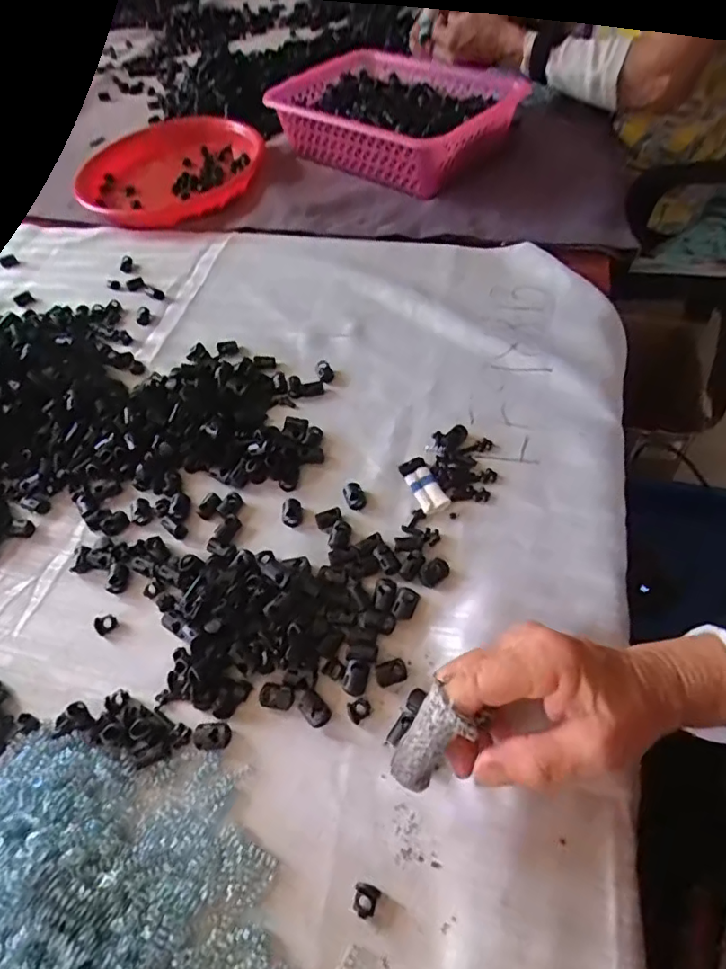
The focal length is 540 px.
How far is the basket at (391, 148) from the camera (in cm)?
62.7
